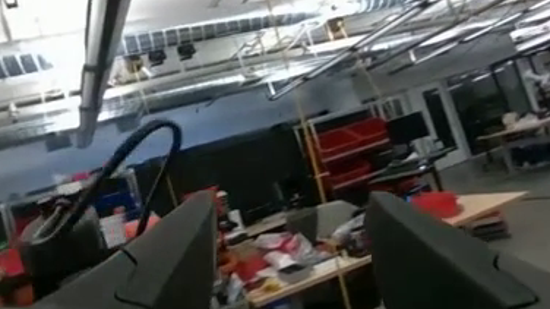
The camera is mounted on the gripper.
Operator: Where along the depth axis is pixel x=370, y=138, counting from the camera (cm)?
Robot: approximately 516.6 centimetres
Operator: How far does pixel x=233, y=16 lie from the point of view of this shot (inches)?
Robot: approximately 172.9 inches
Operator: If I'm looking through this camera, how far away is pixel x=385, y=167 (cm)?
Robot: approximately 504.4 centimetres
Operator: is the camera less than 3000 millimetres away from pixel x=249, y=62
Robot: no
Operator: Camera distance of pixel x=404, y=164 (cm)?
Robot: approximately 489.0 centimetres
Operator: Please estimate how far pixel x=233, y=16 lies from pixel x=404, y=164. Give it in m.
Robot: approximately 2.259 metres
